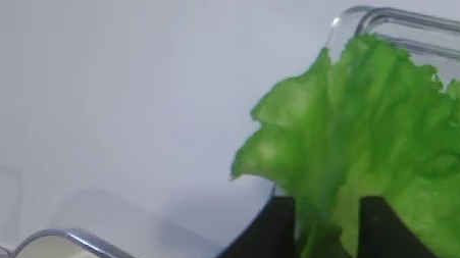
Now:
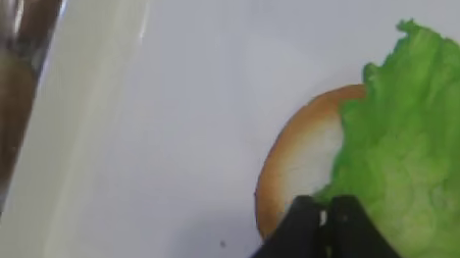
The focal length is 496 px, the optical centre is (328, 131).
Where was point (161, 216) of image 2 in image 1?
out of view
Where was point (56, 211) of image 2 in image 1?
out of view
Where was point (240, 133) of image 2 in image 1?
out of view
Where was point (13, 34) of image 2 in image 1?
out of view
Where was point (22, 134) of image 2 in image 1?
out of view
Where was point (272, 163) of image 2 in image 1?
out of view
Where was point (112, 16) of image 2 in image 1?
out of view
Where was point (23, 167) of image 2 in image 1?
out of view
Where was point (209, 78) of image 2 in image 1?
out of view
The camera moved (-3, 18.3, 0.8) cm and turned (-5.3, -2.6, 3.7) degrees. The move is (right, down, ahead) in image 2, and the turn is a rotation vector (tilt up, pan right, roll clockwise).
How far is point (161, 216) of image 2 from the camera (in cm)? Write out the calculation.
In image 1: out of view, so can't triangulate
Estimated depth ≈ 25.0 cm
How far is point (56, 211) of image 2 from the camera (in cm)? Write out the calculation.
In image 1: out of view, so can't triangulate
Estimated depth ≈ 27.3 cm
